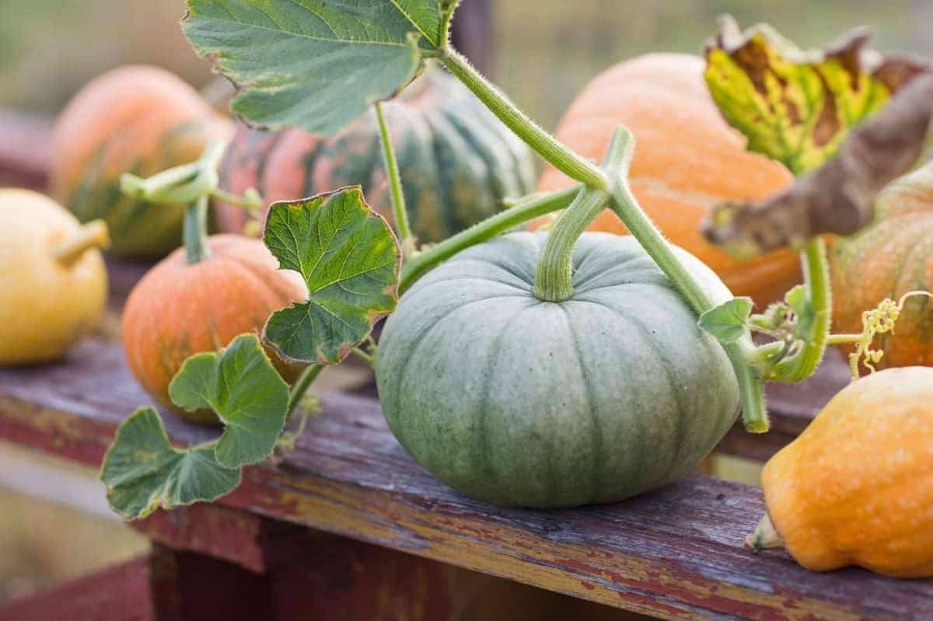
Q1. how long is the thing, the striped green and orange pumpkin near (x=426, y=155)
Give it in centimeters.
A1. Approx. 25.1 centimeters

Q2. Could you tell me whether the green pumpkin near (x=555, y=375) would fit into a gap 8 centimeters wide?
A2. Nope

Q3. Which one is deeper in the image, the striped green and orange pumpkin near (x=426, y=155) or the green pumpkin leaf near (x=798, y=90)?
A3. The striped green and orange pumpkin

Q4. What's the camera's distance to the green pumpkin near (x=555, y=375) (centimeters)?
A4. Approx. 95.3 centimeters

